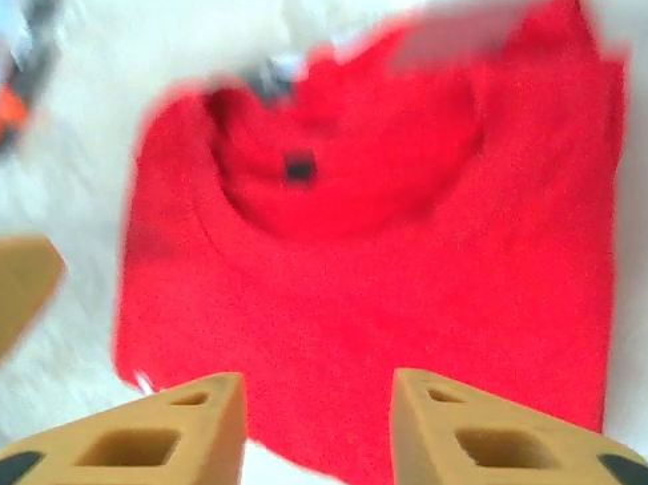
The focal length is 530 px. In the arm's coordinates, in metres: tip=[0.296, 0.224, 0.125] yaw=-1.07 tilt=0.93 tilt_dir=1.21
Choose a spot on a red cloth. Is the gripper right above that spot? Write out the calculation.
Red cloth: at (442, 242)
Going straight down, the gripper lands at: (510, 359)
Offset right in the image: about -0.018 m
Offset up in the image: about 0.036 m
Image right, in the arm's axes = (cos(yaw), sin(yaw)) = (cos(-1.07), sin(-1.07)) = (0.480, -0.877)
Image up, in the arm's axes = (-sin(yaw), cos(yaw)) = (0.877, 0.480)
Move = offset right * image right + offset up * image up = -0.018 * (0.480, -0.877) + 0.036 * (0.877, 0.480) = (0.023, 0.033) m
New position = tip + move = (0.296, 0.224) + (0.023, 0.033) = (0.319, 0.257) m
Distance to move = sqrt(0.023^2 + 0.033^2) = 0.040 m
Lined up (within 0.02 m)? 0.040 >= 0.02, so no
